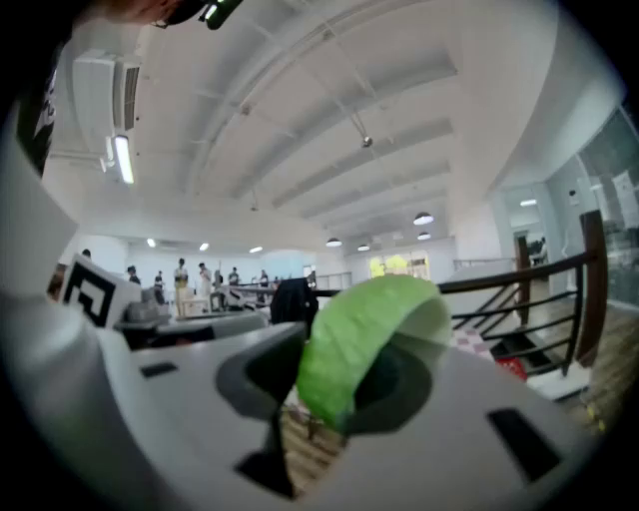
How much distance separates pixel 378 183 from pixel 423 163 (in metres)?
1.471

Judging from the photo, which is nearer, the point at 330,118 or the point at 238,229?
the point at 330,118

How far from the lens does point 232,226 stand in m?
4.153

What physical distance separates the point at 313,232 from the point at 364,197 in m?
2.498

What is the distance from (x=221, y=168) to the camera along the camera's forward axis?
275.4 cm

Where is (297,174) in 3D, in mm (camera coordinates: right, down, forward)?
(-678, -2055, 3682)

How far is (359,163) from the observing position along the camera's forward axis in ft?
10.837

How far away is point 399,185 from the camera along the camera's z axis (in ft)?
13.251

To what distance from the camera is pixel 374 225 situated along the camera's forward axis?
6444mm

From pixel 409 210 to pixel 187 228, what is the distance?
7.482 m

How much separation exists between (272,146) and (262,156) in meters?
0.361

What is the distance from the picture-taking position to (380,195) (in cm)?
468.9

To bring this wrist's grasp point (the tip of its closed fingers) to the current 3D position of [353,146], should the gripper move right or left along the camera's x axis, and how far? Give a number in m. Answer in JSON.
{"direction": "right", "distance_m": 0.700}

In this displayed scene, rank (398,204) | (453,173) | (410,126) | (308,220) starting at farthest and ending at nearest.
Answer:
1. (308,220)
2. (398,204)
3. (453,173)
4. (410,126)

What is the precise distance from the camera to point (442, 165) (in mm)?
3220

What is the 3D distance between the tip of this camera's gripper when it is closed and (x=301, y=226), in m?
5.882

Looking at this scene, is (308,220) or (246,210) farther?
(308,220)

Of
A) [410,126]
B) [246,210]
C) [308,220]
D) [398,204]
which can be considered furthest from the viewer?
[308,220]

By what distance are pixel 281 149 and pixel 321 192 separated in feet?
6.799

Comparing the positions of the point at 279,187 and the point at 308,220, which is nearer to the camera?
the point at 279,187

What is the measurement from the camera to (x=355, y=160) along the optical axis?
3.335 m

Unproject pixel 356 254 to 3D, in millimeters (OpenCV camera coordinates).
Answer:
(1623, 95, 7036)

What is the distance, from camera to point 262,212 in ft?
15.772

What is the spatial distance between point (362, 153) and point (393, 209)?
9.315ft

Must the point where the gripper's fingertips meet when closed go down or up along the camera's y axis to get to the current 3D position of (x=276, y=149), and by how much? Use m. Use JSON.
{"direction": "up", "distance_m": 2.205}

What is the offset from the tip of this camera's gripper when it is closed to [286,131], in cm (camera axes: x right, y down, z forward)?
(-66.5, -226.5, 217.6)

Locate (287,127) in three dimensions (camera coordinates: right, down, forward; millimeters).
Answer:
(-641, -2242, 2211)
